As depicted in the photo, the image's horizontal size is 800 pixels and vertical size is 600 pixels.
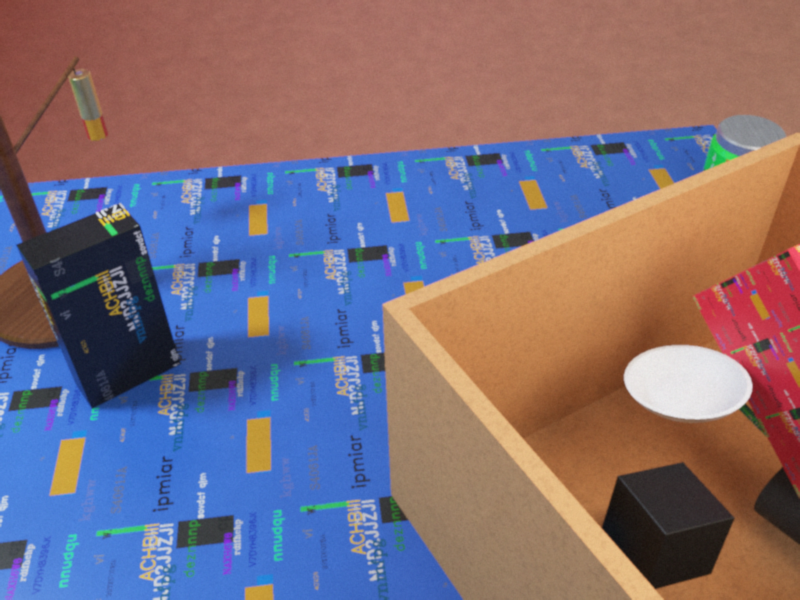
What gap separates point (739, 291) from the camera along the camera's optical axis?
1.950 ft

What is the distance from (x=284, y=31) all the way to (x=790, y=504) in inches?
101.49

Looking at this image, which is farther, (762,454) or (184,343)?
(184,343)

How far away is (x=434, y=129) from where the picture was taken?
2.375m

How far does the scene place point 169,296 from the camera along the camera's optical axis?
2.908 feet

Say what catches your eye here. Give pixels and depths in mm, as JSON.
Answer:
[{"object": "bowl", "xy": [688, 383], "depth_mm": 620}, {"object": "battery", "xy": [88, 104], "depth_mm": 829}]

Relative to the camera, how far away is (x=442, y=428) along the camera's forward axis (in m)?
0.536

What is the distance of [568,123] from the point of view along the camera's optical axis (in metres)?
2.386

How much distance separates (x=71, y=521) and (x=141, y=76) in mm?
2217

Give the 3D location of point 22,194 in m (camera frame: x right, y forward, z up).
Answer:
(-0.356, 0.783, 0.100)

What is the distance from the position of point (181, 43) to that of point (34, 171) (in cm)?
79.7

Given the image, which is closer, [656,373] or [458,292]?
[458,292]

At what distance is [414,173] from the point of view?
104.7 centimetres

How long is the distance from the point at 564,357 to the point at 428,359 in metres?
0.212

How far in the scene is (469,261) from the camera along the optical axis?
92.0 centimetres

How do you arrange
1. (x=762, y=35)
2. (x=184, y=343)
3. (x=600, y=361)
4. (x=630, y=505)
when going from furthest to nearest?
(x=762, y=35)
(x=184, y=343)
(x=600, y=361)
(x=630, y=505)

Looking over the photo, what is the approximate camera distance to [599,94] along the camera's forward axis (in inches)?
98.58

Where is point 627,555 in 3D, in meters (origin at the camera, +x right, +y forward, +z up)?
(0.149, 0.543, -0.167)
